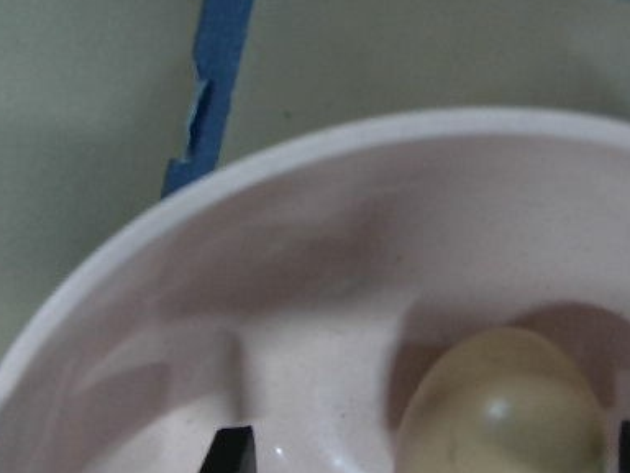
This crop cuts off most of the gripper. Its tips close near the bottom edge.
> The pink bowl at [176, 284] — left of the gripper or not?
yes
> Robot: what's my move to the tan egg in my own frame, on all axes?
11 mm to the right, 11 mm up, 19 mm back
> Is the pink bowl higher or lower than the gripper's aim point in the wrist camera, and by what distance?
38 mm up
